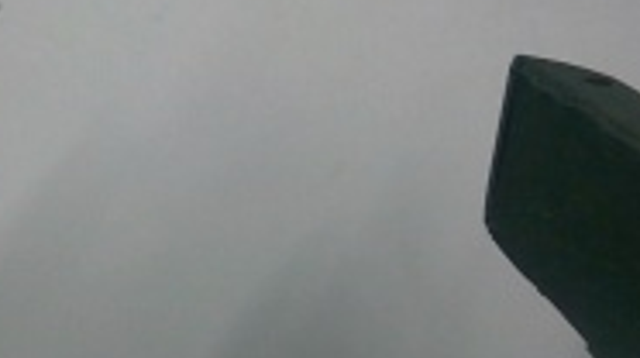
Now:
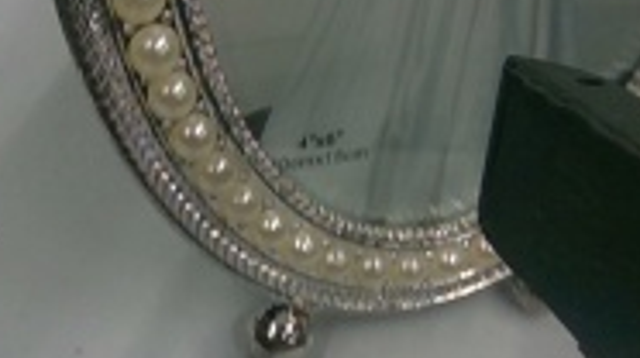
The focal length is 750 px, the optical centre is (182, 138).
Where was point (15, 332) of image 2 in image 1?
out of view
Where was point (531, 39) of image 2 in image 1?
out of view
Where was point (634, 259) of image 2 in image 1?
on the gripper
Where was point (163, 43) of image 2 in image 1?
out of view
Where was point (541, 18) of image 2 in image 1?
out of view
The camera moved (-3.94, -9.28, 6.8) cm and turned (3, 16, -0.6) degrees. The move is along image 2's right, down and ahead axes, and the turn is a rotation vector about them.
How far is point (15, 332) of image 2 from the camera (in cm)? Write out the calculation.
Match in image 1: out of view, so can't triangulate
Depth: about 14.5 cm
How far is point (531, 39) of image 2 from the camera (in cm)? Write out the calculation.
Match in image 1: out of view, so can't triangulate
Depth: about 13.8 cm
